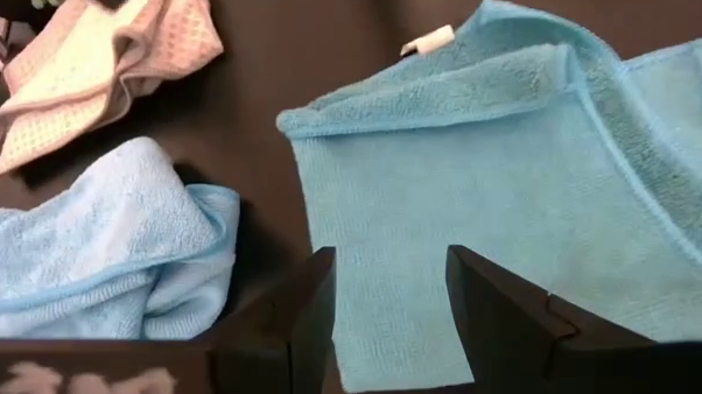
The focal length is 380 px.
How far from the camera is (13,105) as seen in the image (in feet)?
0.937

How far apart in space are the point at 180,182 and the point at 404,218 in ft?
0.386

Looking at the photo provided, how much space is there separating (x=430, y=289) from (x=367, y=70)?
5.03 inches

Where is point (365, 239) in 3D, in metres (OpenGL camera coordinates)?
(0.007, -0.020, -0.178)

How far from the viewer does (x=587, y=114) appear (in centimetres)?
15.7

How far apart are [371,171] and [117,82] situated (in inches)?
7.17

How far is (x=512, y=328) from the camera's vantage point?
0.067 m

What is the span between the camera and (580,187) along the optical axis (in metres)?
0.153

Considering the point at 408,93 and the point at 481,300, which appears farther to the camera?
the point at 408,93

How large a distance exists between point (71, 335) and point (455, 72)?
9.84 inches

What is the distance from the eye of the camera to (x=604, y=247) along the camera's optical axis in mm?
144

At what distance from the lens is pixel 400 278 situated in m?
0.169

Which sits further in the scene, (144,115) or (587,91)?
(144,115)

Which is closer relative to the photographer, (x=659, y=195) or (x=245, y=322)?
(x=245, y=322)

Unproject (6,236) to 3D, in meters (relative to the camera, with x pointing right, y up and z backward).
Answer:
(-0.194, -0.022, -0.212)

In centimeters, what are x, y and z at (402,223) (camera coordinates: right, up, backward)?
(2.4, -1.2, -17.6)

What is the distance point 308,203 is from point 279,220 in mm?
25

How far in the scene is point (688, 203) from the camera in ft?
0.452

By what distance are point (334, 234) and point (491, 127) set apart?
0.089 metres

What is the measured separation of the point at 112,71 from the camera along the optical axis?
0.260 m

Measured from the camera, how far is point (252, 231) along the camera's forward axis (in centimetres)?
21.1

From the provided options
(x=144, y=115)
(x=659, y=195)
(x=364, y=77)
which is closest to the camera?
(x=659, y=195)

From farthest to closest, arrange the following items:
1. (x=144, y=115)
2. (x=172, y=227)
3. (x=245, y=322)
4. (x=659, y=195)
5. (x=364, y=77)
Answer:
(x=144, y=115), (x=364, y=77), (x=172, y=227), (x=659, y=195), (x=245, y=322)
